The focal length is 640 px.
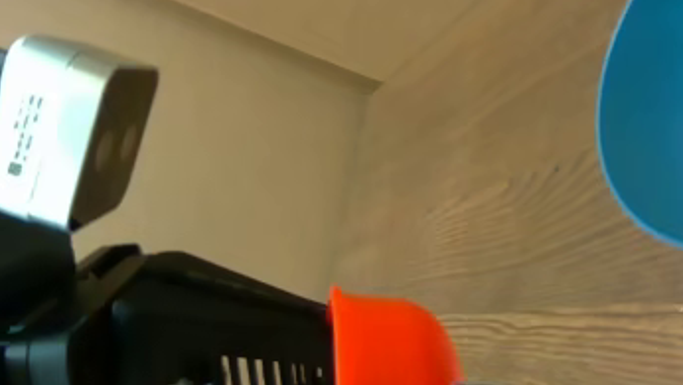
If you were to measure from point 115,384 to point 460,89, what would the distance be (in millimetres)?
622

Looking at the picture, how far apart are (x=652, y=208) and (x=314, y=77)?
2.619ft

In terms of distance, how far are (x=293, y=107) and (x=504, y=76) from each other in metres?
0.450

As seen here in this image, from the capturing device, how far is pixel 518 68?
2.021 feet

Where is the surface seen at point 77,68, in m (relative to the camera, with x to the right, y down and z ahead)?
(-0.059, -0.028, 0.143)

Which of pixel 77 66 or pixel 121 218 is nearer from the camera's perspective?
pixel 77 66

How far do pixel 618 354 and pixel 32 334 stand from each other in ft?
1.177

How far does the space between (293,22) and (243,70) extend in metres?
0.172

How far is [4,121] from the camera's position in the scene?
0.469ft

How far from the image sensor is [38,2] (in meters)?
0.917

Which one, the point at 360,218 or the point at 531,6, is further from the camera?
the point at 360,218

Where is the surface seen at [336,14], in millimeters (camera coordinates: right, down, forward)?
(-6, -227, 820)

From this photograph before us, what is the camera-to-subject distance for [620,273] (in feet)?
1.361

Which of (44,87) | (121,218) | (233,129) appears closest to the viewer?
(44,87)

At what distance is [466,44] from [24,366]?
2.238ft

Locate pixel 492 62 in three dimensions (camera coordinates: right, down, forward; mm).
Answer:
(157, -136, 669)

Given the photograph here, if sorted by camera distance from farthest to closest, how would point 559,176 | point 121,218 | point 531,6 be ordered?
1. point 121,218
2. point 531,6
3. point 559,176

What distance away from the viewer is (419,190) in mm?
758

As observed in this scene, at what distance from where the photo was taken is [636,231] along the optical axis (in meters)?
0.412

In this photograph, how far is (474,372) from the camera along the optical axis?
1.778 feet

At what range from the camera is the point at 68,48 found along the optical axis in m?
0.148

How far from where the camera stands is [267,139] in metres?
0.999

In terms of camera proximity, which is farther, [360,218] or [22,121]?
[360,218]
